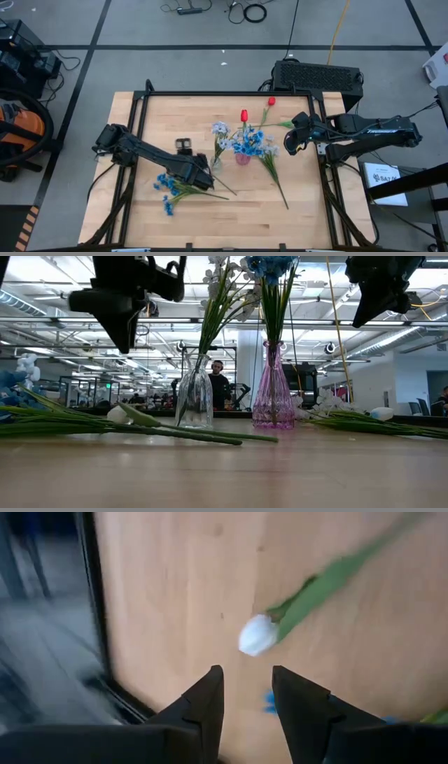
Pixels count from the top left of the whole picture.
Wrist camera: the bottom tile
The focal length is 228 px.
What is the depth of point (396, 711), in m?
0.194
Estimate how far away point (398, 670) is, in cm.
18.4
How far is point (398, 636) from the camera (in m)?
0.177
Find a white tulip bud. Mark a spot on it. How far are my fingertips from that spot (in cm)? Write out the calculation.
Where the fingertips would meet: pixel (247, 680), depth ≈ 11.0 cm
White tulip bud: pixel (257, 636), depth ≈ 23.9 cm
Ahead = object depth − fingertip depth = 23.9 − 11.0 = 12.9 cm
Right of the fingertips ≈ 2.3 cm
Down from the fingertips ≈ -2.3 cm
Total distance = √(ahead² + right² + down²) = √(12.9² + 2.3² + (-2.3)²) = 13.3 cm
